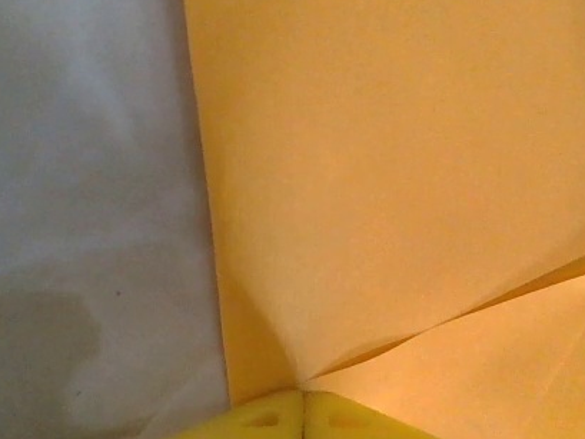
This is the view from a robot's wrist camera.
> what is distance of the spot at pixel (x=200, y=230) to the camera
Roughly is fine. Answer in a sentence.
Relative to the camera, the spot at pixel (x=200, y=230) sits at a depth of 8 cm.
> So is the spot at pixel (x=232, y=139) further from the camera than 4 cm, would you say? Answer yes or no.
Yes.
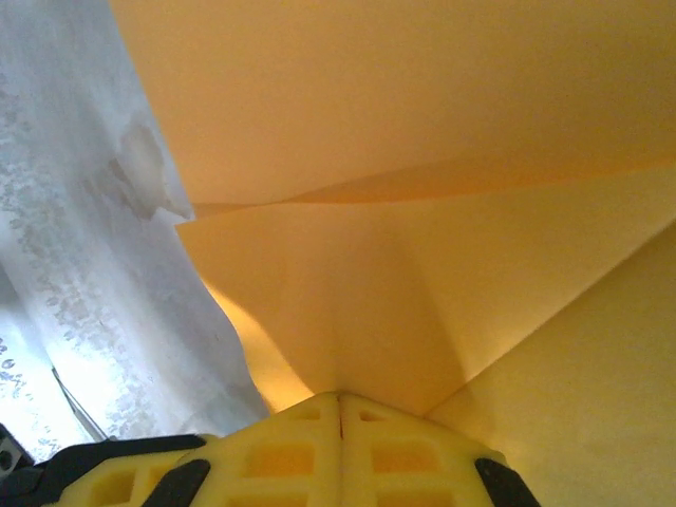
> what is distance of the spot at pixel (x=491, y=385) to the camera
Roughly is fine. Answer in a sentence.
Relative to the camera, the spot at pixel (x=491, y=385) sits at a depth of 6 cm.
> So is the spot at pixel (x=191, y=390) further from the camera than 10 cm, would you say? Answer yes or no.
Yes.
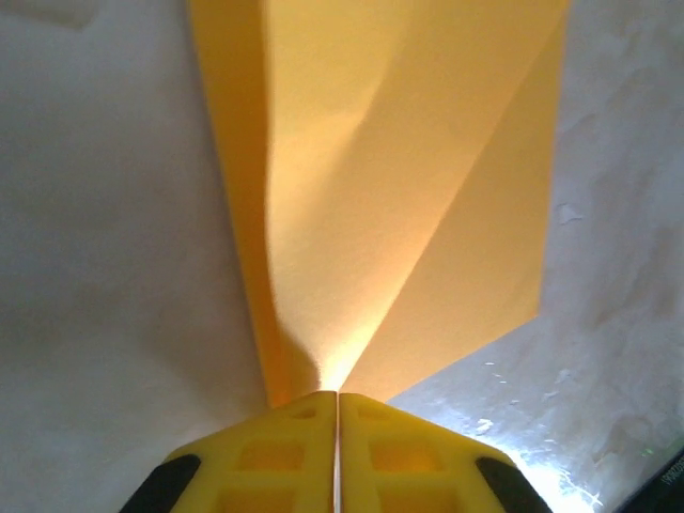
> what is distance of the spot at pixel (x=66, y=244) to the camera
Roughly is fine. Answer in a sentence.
Relative to the camera, the spot at pixel (x=66, y=244) sits at a depth of 6 cm.
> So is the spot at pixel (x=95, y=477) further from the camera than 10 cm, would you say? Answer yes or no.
No.
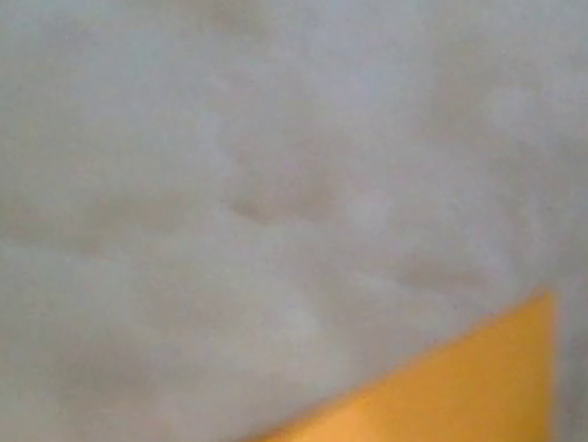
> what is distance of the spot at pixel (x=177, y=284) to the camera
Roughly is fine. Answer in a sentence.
Relative to the camera, the spot at pixel (x=177, y=284) sits at a depth of 11 cm.
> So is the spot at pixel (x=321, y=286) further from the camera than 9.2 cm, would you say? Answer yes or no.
Yes.
